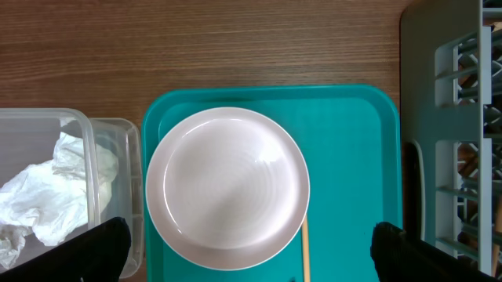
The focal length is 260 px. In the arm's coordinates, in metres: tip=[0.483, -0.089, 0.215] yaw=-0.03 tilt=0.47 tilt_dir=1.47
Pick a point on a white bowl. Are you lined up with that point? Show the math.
White bowl: at (229, 185)
Going straight down, the gripper lands at: (244, 172)
Gap right in the image ~ -0.019 m
Gap up in the image ~ -0.016 m
Image right, in the arm's axes = (cos(yaw), sin(yaw)) = (cos(-0.03), sin(-0.03)) = (1.000, -0.030)
Image up, in the arm's axes = (-sin(yaw), cos(yaw)) = (0.030, 1.000)
Move = gap right * image right + gap up * image up = -0.019 * (1.000, -0.030) + (-0.016) * (0.030, 1.000) = (-0.019, -0.015) m
Target = tip + move = (0.483, -0.089) + (-0.019, -0.015) = (0.464, -0.104) m
Distance to move = sqrt((-0.019)**2 + (-0.015)**2) = 0.024 m
Lined up (within 0.02 m)? 0.024 >= 0.02, so no
